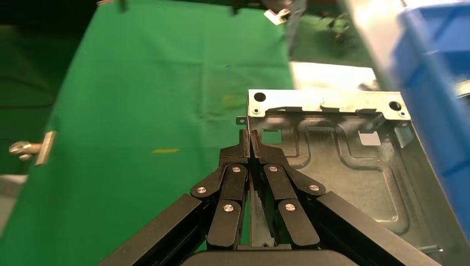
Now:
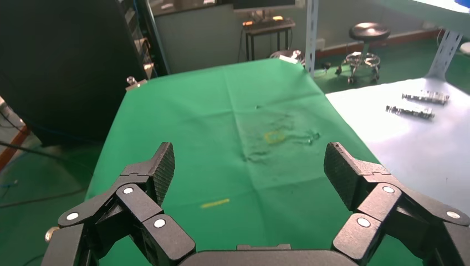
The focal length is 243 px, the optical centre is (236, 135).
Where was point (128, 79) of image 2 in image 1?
out of view
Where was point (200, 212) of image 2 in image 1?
[151, 155]
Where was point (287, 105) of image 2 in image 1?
[254, 71]
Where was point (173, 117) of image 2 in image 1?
[144, 54]
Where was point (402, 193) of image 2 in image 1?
on the gripper
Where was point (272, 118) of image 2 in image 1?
[236, 81]
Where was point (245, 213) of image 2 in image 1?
[187, 164]
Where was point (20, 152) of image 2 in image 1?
out of view
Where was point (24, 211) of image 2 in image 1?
out of view
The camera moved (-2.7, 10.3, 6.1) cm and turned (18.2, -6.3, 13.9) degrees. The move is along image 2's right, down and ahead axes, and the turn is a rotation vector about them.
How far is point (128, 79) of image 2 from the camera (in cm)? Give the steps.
Same point in image 1: out of view, so can't triangulate
Depth ~ 83.5 cm
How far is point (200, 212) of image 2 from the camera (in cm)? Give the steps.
Same point in image 1: (151, 155)
Lens distortion: small
Without the rotation = (151, 155) rotated by (-18.2, 6.3, -13.9) degrees = (191, 254)
Parallax in y = 254 - 212 = 42 px
Pixels from centre = 254 - 135 = 119 px
Depth = (focal length * move down - pixels from centre * move ahead) / parallax = (243 * 10.3 - 119 * 6.1) / 42 = (2502.9 - 725.9) / 42 = 1777 / 42 = 42.3 cm
